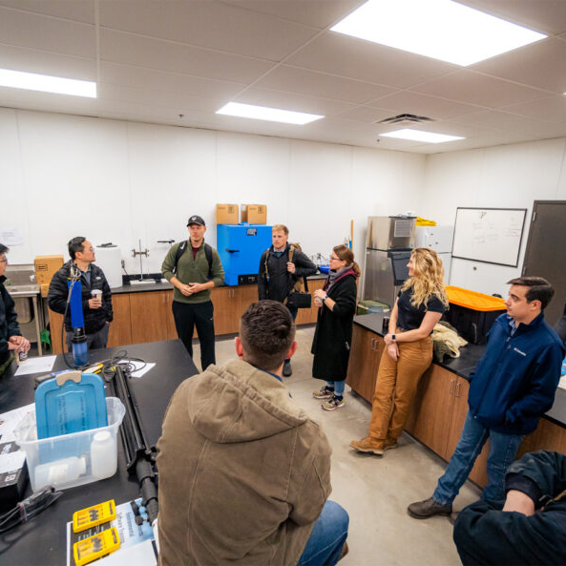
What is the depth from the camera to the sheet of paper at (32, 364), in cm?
226.0
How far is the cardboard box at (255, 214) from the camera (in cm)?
506.6
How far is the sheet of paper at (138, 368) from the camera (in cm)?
230.1
